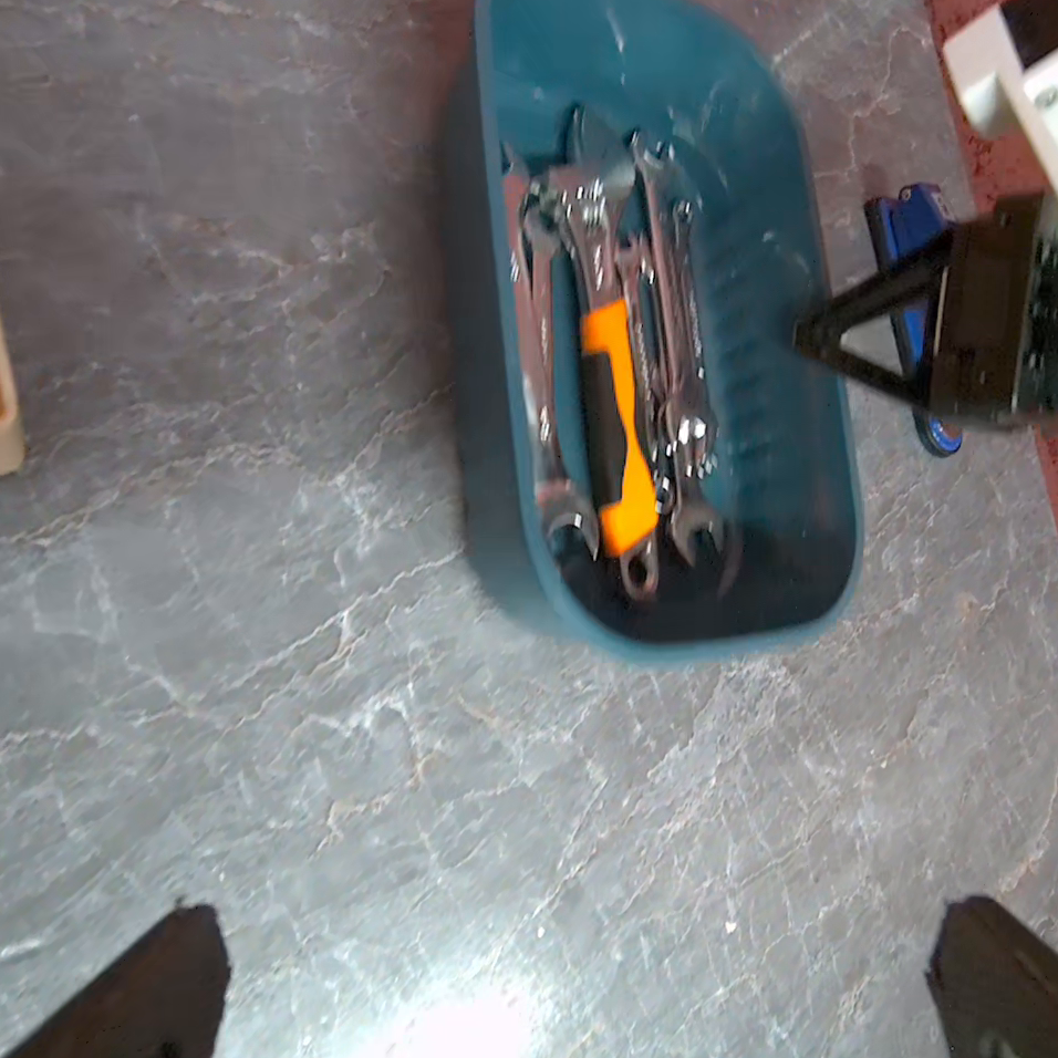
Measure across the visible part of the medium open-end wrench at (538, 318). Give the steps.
Physical span ≈ 15.6 cm
Edges: (515, 153), (568, 530)
Span in pixels = √((568 - 515)² + (530 - 153)²) = 381 px
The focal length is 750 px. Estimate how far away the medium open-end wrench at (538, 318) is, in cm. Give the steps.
Distance from the camera = focal length × physical span / span in pixels = 750 × 15.6 / 381 = 30.7 cm
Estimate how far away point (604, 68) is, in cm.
33.9
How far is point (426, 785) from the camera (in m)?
0.258
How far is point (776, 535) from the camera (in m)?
0.345
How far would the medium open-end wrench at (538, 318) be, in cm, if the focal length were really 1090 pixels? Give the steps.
Distance from the camera = focal length × physical span / span in pixels = 1090 × 15.6 / 381 = 44.6 cm
